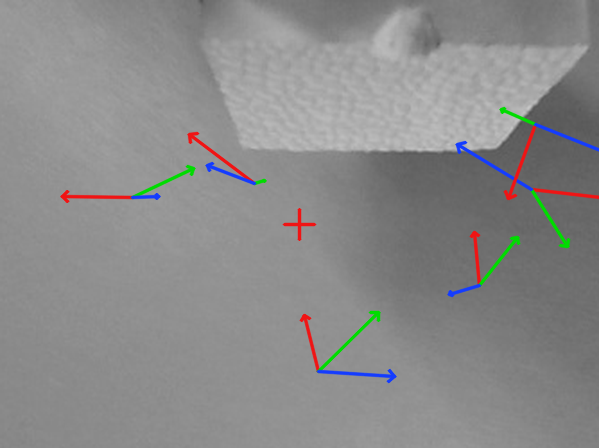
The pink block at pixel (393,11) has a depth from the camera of 10.6 centimetres.
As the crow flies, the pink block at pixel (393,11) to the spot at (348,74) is 1.4 centimetres.
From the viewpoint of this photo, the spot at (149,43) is 23.8 centimetres away.
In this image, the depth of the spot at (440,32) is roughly 10.5 centimetres.
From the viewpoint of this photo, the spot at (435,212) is 22.0 centimetres away.
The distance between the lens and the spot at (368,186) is 22.4 centimetres.
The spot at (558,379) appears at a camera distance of 20.9 centimetres.
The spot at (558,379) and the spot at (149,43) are 17.1 centimetres apart.
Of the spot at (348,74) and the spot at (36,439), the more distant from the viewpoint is the spot at (36,439).
